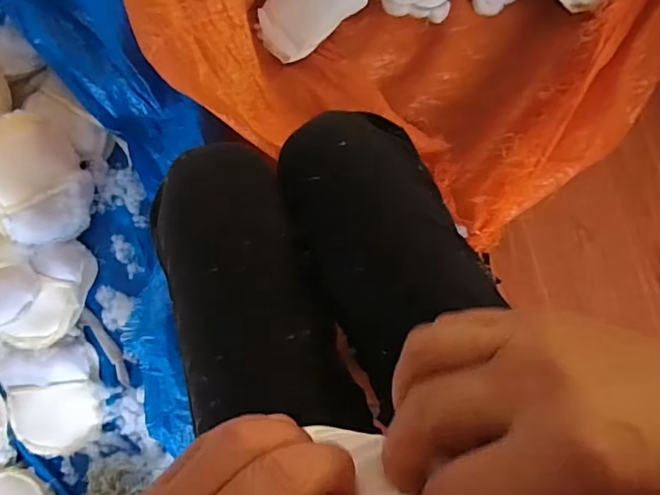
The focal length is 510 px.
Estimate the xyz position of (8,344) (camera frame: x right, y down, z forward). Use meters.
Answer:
(-0.474, 0.142, 0.710)

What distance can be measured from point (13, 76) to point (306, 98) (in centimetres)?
43.2

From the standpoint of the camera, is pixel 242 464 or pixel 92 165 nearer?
pixel 242 464

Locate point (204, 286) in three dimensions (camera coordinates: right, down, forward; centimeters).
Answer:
(-9.7, 2.9, 38.0)

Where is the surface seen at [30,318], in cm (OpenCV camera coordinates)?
(-43.1, 10.2, 69.5)

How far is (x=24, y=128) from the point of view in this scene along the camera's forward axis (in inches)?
25.64

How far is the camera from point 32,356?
2.345 feet

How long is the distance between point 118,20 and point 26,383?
55.5 centimetres

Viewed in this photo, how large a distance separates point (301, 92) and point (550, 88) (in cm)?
33.3

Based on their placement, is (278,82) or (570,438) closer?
(570,438)

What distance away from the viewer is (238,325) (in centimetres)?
37.6

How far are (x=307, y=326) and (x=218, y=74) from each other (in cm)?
35.5

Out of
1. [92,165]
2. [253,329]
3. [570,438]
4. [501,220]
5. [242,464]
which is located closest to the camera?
[570,438]

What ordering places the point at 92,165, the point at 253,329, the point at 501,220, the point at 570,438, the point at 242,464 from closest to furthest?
the point at 570,438 < the point at 242,464 < the point at 253,329 < the point at 501,220 < the point at 92,165

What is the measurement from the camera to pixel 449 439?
18.1 centimetres

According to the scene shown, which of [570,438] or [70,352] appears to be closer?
[570,438]

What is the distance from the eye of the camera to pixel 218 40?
1.985 ft

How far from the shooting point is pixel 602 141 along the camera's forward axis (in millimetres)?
711

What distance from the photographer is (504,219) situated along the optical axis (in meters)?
0.658

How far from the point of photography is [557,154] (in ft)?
2.236

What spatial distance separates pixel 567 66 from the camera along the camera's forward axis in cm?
70.2

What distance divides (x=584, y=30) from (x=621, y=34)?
0.056 metres

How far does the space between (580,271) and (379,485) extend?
67.9cm
